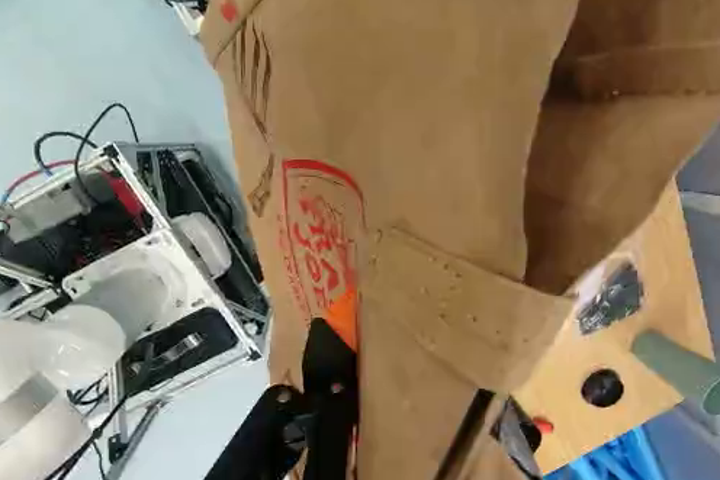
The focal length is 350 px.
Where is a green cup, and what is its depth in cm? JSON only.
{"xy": [688, 371], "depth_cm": 64.9}
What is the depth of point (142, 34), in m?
1.065
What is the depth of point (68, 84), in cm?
109.2
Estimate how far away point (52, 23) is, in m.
1.037
